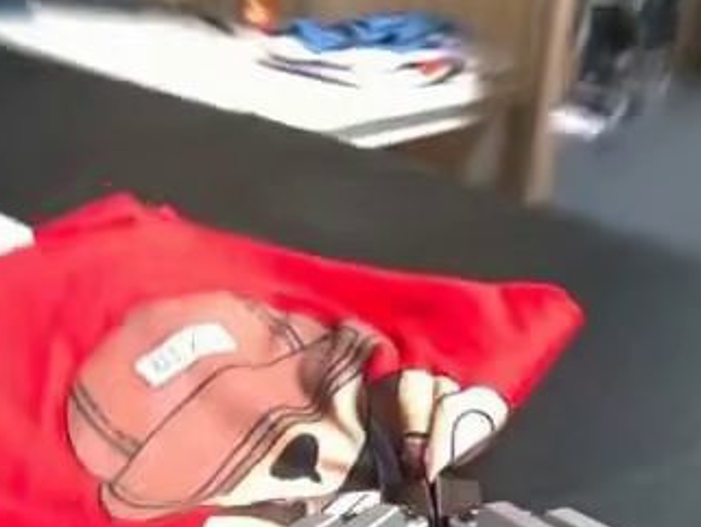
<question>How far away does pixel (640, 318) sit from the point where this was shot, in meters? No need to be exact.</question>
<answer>0.40 m from the camera.</answer>
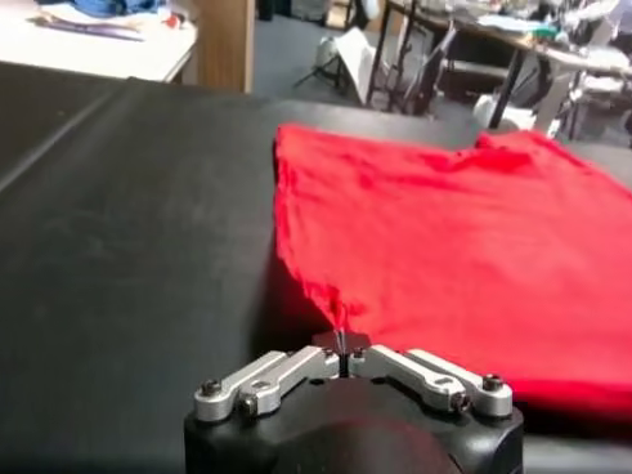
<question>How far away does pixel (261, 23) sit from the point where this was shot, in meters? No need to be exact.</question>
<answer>5.01 m from the camera.</answer>
